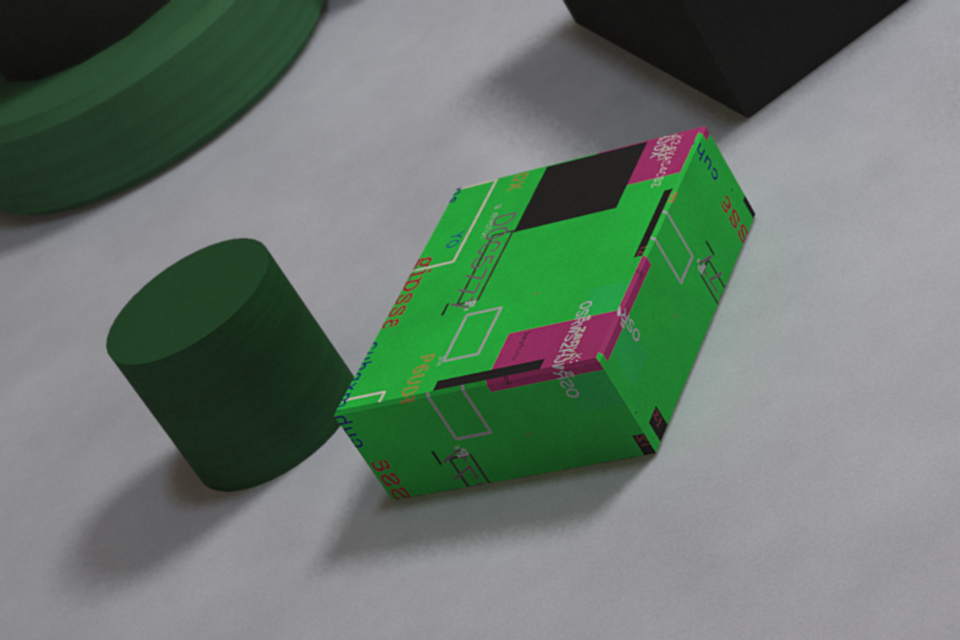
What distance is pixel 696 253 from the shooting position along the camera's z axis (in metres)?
0.64

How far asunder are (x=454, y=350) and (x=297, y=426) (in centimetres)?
6.7

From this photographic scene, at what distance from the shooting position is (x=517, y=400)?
609 mm

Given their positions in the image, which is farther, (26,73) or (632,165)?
(26,73)

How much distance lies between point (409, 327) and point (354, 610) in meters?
0.07

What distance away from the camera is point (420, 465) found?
0.63m

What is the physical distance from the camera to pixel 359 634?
609 mm

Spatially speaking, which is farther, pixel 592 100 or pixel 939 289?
pixel 592 100

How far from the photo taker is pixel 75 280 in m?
0.83

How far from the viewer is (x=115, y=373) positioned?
2.531 ft

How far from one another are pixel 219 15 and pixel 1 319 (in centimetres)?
11.4

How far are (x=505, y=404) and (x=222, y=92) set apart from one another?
10.93 inches

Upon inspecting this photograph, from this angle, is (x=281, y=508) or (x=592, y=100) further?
(x=592, y=100)

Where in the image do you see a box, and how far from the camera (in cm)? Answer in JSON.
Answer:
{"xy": [550, 318], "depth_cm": 61.6}

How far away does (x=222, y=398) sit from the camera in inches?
26.33

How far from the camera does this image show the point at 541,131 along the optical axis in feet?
2.48

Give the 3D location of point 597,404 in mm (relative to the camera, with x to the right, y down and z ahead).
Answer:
(25, 18, 601)

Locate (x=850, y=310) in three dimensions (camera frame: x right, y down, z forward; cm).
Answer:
(8.1, -0.2, 61.2)
